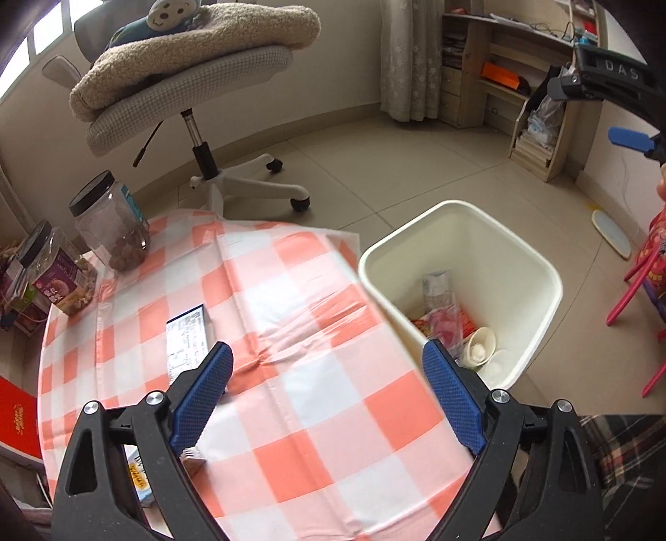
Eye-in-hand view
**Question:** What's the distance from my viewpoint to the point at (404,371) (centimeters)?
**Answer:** 21.5

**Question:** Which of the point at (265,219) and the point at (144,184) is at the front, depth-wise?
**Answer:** point at (265,219)

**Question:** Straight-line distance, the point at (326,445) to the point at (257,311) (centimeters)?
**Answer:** 15.6

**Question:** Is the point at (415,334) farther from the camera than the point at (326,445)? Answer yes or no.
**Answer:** yes

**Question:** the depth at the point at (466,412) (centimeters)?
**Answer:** 6.6

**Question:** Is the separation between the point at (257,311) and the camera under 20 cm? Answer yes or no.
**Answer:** no

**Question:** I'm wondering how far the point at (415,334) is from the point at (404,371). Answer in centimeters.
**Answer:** 3.8

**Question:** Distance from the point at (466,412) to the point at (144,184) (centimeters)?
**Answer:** 138.4

